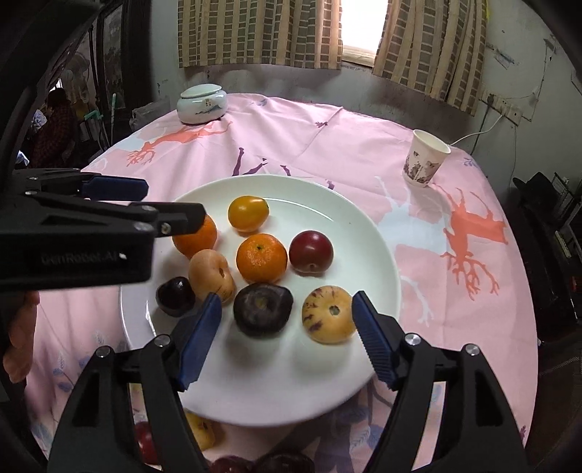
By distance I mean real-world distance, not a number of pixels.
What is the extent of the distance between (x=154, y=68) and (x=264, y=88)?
923 mm

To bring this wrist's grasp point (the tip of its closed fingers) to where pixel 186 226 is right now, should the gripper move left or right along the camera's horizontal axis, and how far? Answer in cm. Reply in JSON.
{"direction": "left", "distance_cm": 5.8}

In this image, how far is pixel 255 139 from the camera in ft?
1.32

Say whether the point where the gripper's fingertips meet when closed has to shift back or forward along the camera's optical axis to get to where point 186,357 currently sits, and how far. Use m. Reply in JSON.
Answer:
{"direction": "back", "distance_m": 0.062}

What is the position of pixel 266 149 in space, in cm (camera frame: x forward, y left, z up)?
(38.1, 3.8, 16.0)

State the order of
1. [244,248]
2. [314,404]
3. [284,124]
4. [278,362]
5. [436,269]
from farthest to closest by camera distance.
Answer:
[284,124], [436,269], [244,248], [278,362], [314,404]

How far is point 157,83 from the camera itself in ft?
3.67

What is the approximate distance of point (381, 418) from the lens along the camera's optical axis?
0.417 feet

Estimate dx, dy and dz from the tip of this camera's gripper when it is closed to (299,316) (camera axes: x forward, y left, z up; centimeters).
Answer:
(5.6, -0.8, -3.1)

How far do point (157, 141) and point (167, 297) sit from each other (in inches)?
16.65

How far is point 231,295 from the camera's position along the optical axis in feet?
0.64

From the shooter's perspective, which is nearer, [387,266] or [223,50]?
[387,266]

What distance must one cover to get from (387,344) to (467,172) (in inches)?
20.40

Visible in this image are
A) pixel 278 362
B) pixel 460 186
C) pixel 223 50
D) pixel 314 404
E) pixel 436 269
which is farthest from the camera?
pixel 223 50

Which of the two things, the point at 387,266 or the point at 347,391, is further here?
the point at 387,266

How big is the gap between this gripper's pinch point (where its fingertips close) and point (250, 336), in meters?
0.06

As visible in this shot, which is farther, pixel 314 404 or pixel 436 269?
pixel 436 269

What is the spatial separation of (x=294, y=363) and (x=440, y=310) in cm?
15.9

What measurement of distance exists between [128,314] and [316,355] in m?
0.16

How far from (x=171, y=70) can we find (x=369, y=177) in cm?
152.3

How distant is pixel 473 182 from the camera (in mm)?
349

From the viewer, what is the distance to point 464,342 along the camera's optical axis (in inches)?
6.21

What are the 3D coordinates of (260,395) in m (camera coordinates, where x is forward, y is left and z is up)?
(0.137, 0.020, -0.118)

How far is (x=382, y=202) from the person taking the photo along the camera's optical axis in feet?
0.96

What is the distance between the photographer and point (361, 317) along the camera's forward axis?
0.10 m

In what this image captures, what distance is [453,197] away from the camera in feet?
1.02

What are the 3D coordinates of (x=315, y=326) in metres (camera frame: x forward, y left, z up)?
(0.152, -0.020, -0.064)
